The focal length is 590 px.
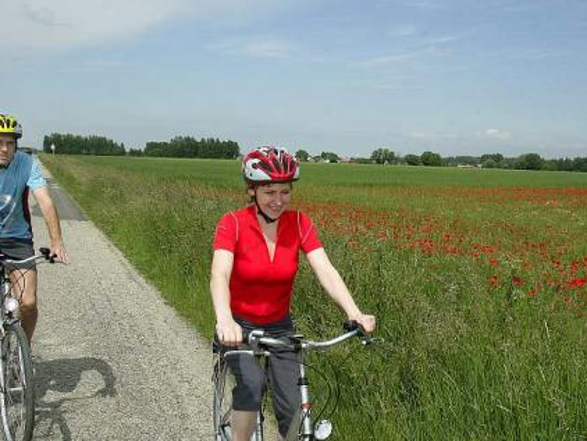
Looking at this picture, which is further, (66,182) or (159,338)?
(66,182)

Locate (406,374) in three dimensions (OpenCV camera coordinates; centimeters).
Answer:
(81, 111, 410)

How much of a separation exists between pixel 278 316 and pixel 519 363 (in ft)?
4.66

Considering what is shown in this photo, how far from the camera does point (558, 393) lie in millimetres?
2807

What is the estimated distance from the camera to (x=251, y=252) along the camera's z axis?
3227 mm

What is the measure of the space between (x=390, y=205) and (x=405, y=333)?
65.5 feet

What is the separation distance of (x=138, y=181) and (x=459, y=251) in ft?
69.5

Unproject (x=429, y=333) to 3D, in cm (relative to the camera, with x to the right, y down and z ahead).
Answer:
(97, 80, 410)

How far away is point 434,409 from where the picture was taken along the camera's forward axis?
3.50 metres

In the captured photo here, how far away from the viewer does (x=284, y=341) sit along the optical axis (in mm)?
2783

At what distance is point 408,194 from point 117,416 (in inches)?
1108

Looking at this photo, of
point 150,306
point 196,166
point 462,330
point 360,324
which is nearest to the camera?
point 360,324

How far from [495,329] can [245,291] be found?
1883 mm

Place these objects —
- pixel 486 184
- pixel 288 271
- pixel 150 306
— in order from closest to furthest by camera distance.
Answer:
pixel 288 271
pixel 150 306
pixel 486 184

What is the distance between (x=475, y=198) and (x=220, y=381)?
89.5 ft

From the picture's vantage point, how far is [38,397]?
533cm

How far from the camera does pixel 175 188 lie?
66.6 ft

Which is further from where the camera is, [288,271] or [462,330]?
[462,330]

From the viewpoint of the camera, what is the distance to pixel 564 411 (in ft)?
8.58

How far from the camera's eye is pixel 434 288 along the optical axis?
20.5ft

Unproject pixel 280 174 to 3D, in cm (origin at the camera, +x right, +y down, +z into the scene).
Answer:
(-7, -24, 310)

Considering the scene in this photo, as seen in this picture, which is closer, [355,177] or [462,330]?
[462,330]

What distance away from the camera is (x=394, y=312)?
4.82m
